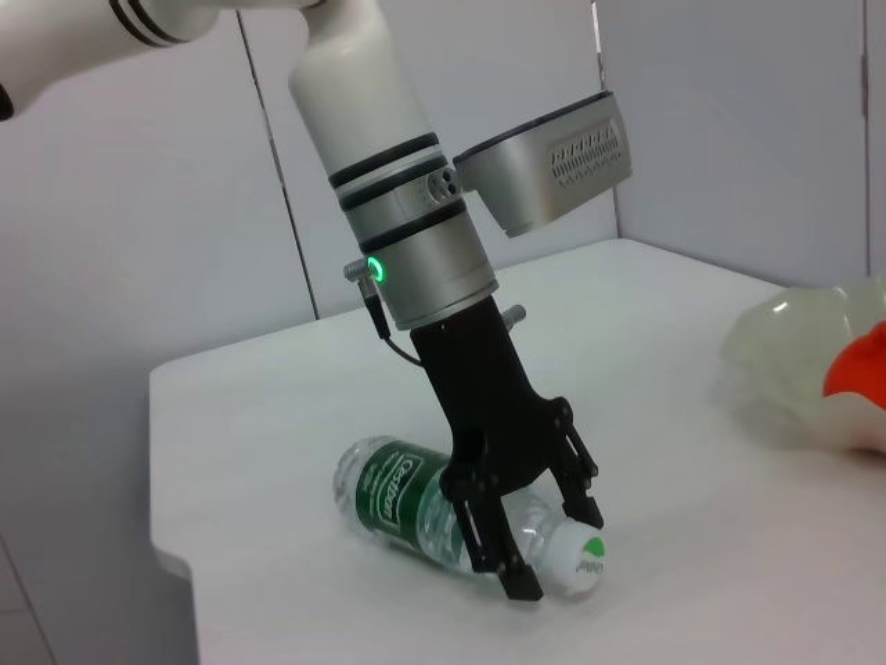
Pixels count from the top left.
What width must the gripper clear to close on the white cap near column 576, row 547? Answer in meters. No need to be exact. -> Approx. 0.03 m
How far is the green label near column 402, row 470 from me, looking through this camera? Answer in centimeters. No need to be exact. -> Approx. 48 cm
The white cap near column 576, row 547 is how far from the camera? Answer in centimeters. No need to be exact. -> Approx. 41 cm
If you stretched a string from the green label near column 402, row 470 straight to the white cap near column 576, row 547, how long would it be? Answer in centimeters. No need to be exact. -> Approx. 11 cm
